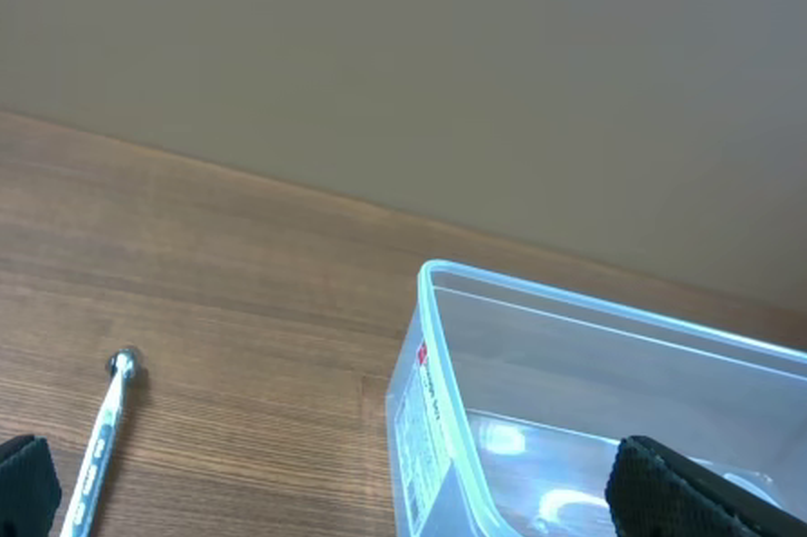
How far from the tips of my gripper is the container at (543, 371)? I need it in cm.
30.9 cm.

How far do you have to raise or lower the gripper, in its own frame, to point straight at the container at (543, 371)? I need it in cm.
Down by 15.7 cm.

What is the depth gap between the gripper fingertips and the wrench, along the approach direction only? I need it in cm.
18.5 cm.

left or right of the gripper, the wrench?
Left.

